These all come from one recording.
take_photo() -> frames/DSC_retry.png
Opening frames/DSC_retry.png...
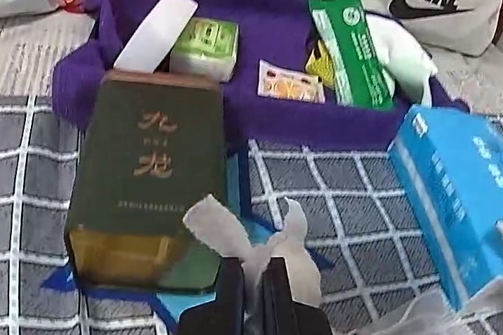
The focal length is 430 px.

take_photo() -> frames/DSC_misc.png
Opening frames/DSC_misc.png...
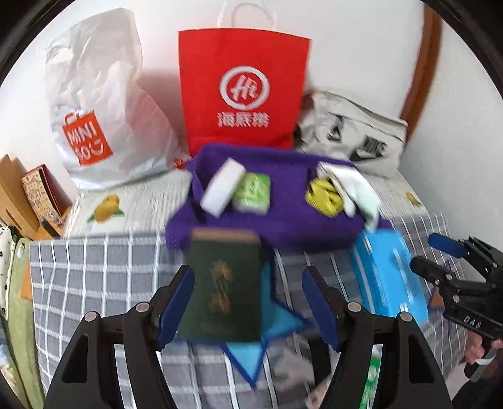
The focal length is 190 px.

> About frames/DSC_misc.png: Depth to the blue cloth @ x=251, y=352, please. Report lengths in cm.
Close to 18.5 centimetres.
